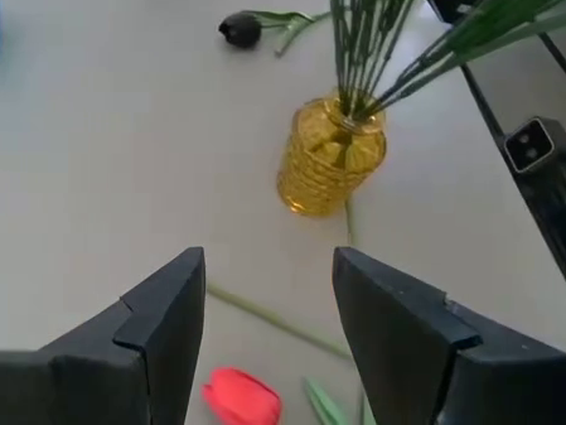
Between the black tulip at x=242, y=28 and the green leaf at x=325, y=406, the one closer to the camera is the green leaf.
The image puts the red fabric tulip at x=245, y=404 at a depth of 9 inches.
